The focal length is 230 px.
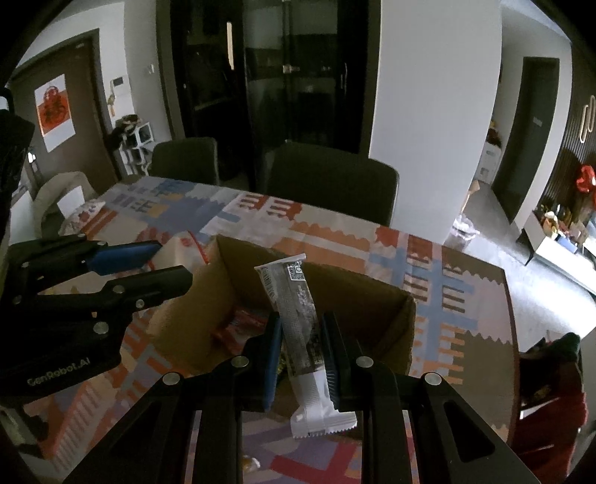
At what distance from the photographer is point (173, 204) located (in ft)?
1.941

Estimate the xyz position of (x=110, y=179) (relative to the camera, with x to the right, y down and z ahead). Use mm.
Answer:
(-1882, -762, 1583)

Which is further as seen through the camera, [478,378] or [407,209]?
[407,209]

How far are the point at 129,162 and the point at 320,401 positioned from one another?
2453 millimetres

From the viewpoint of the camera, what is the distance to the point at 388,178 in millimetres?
505

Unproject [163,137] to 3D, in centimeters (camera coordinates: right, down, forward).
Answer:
(-120.3, -103.5, 154.3)

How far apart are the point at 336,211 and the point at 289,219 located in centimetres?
14.0

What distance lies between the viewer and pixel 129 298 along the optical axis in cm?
8.2

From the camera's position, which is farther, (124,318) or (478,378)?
(478,378)

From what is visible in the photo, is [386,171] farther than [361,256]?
Yes

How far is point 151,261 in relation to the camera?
0.443 ft

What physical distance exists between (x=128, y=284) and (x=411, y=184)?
1.315 m

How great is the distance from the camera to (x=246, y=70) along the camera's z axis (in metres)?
1.057

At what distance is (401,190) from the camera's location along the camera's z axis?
117.8 cm

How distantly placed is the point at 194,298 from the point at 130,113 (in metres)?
2.319

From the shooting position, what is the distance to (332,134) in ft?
3.960

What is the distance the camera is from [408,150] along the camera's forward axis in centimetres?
100.2

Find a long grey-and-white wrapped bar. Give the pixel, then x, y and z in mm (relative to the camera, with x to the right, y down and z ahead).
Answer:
(298, 317), at (-2, 31, 116)

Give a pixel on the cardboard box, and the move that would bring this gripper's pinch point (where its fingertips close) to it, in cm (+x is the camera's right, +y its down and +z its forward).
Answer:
(373,298), offset (7.1, 0.6, 9.4)
